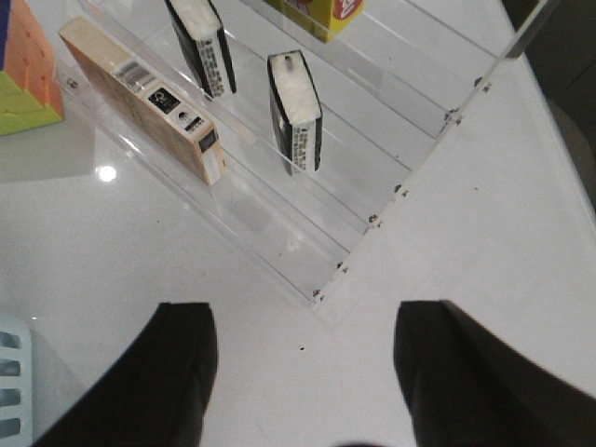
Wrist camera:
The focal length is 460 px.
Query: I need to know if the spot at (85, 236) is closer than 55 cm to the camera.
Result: Yes.
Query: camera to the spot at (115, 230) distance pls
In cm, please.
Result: Approx. 40.4 cm.
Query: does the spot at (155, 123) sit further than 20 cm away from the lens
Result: Yes.
